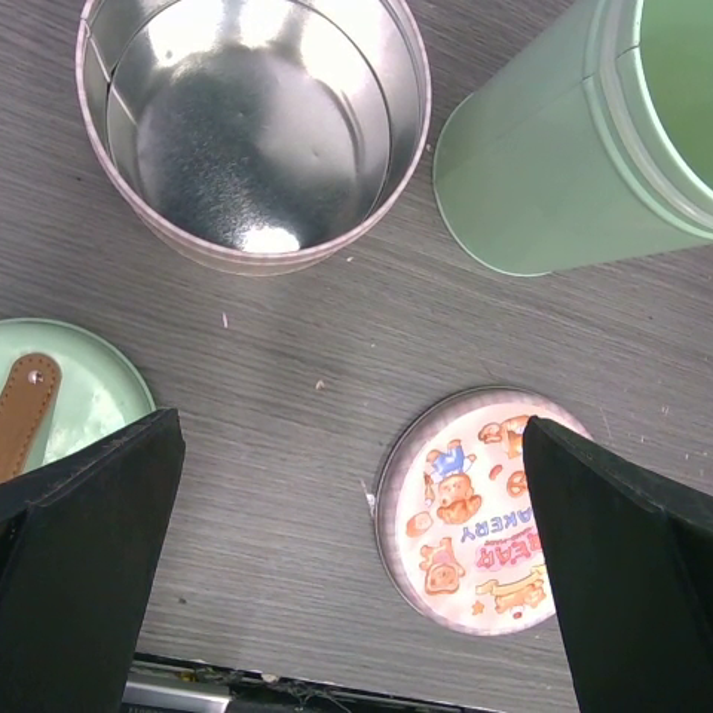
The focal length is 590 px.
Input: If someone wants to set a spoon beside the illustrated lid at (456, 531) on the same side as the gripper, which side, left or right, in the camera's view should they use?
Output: left
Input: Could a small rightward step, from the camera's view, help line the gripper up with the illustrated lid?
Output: yes
